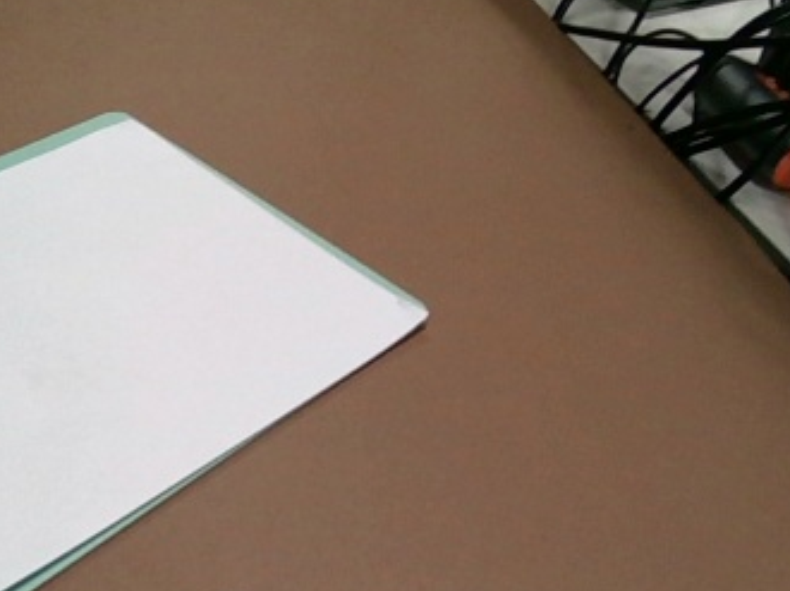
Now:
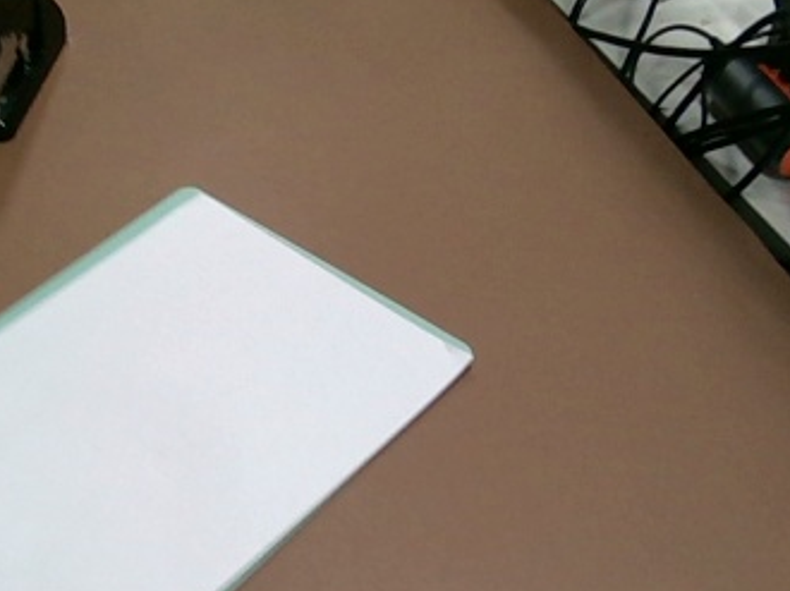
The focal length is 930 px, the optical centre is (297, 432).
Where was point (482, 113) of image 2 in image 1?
[455, 86]
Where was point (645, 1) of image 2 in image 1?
[630, 15]
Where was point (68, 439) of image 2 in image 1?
out of view
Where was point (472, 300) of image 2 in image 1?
[431, 260]
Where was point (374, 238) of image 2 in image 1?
[324, 186]
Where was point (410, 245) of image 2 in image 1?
[364, 198]
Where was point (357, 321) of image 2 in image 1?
[295, 265]
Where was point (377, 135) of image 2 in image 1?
[337, 91]
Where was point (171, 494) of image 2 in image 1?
[39, 424]
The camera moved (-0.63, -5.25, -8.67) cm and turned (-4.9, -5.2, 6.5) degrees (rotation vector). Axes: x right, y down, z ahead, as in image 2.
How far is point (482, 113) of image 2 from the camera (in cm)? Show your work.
Same point in image 1: (455, 86)
Lens distortion: small
Without the rotation = (455, 86) rotated by (4.9, 5.2, -6.5) degrees = (504, -37)
Parallax in y = -37 − 113 = -150 px
Pixels from centre = -37 − 432 = -469 px
Depth = (focal length × move down − pixels from centre × move ahead) / parallax = (930 × (-5.25) − (-469) × (-8.67)) / (-150) = (-4882.5 − 4066.23) / (-150) = -8948.73 / (-150) = 59.7 cm
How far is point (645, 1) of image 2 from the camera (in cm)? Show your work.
Same point in image 1: (630, 15)
Lens distortion: small
Without the rotation = (630, 15) rotated by (4.9, 5.2, -6.5) degrees = (688, -146)
Parallax in y = -146 − 1 = -147 px
Pixels from centre = -146 − 432 = -578 px
Depth = (focal length × move down − pixels from centre × move ahead) / parallax = (930 × (-5.25) − (-578) × (-8.67)) / (-147) = (-4882.5 − 5011.26) / (-147) = -9893.76 / (-147) = 67.3 cm
